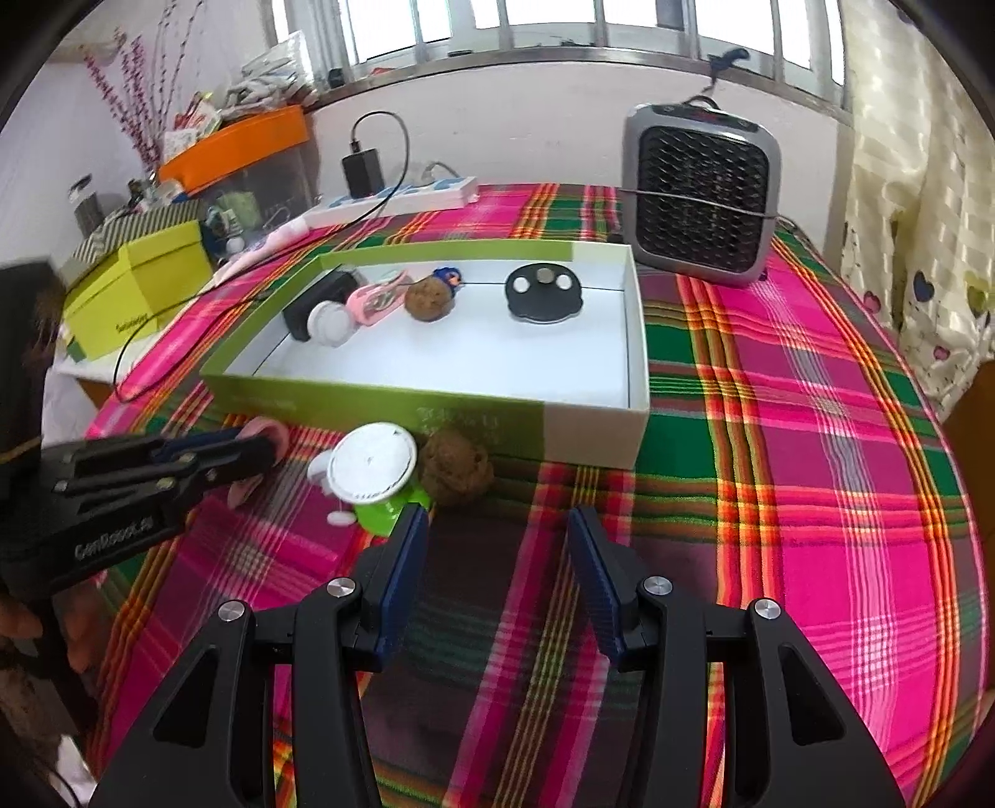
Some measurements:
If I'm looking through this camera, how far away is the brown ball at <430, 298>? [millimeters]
222 millimeters
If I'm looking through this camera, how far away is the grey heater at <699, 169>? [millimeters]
187 millimeters
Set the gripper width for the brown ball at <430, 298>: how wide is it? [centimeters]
2.9 centimeters
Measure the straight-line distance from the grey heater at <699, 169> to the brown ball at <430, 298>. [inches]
7.9 inches
